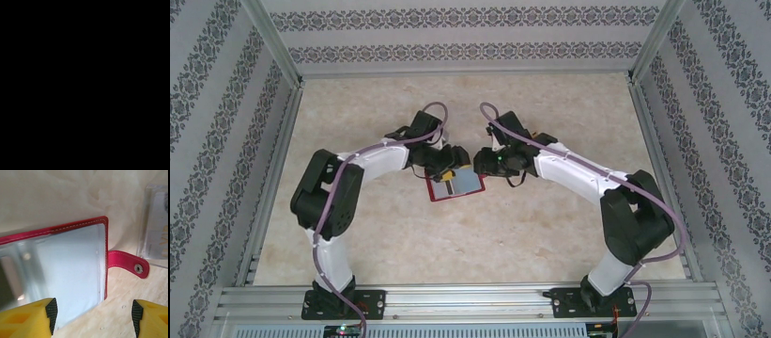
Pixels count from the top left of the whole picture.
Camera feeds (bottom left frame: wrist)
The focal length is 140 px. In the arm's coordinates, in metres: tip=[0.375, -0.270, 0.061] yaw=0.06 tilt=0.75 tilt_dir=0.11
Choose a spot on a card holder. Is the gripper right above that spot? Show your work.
Card holder: at (71, 261)
Going straight down, the gripper lands at: (66, 282)
Error right in the image ≈ 0.007 m
Error up in the image ≈ 0.019 m
Image right, in the arm's axes = (cos(yaw), sin(yaw)) = (cos(0.06), sin(0.06)) = (0.998, 0.060)
Image up, in the arm's axes = (-sin(yaw), cos(yaw)) = (-0.060, 0.998)
Move = error right × image right + error up × image up = 0.007 × (0.998, 0.060) + 0.019 × (-0.060, 0.998) = (0.006, 0.019) m
New position = tip + move = (0.375, -0.270) + (0.006, 0.019) = (0.381, -0.251) m
Distance to move = √(0.006² + 0.019²) = 0.01992 m
Lined up (within 0.02 m)? 0.01992 < 0.02, so yes
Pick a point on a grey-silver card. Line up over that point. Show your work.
Grey-silver card: at (166, 229)
Going straight down, the gripper lands at: (66, 282)
Error right in the image ≈ 0.142 m
Error up in the image ≈ 0.028 m
Image right, in the arm's axes = (cos(yaw), sin(yaw)) = (cos(0.06), sin(0.06)) = (0.998, 0.060)
Image up, in the arm's axes = (-sin(yaw), cos(yaw)) = (-0.060, 0.998)
Move = error right × image right + error up × image up = 0.142 × (0.998, 0.060) + 0.028 × (-0.060, 0.998) = (0.140, 0.036) m
New position = tip + move = (0.375, -0.270) + (0.140, 0.036) = (0.515, -0.234) m
Distance to move = √(0.140² + 0.036²) = 0.145 m
Lined up before the move (within 0.02 m)? 0.145 ≥ 0.02, so no
